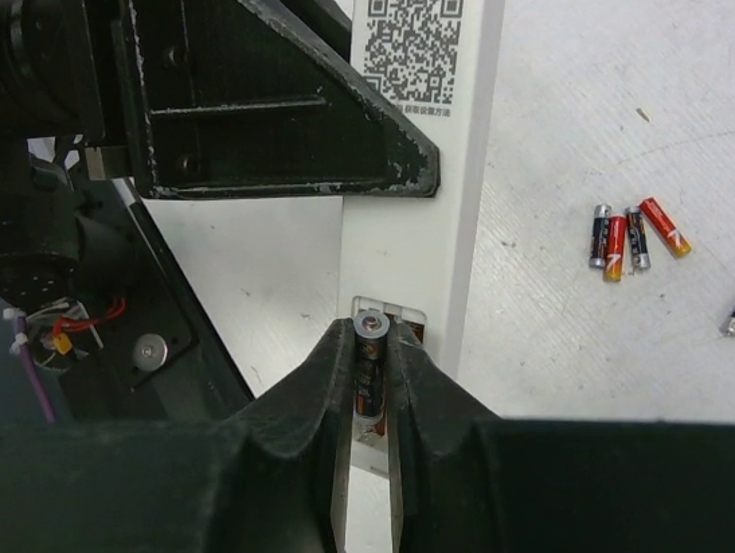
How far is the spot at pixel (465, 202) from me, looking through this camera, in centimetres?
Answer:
13.5 cm
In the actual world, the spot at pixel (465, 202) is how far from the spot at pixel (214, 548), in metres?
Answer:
0.114 m
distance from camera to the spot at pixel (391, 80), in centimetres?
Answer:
13.4 cm
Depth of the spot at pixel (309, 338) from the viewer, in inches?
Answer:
15.5 in
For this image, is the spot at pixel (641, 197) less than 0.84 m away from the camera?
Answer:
yes
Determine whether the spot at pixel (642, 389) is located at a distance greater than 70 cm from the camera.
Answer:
no
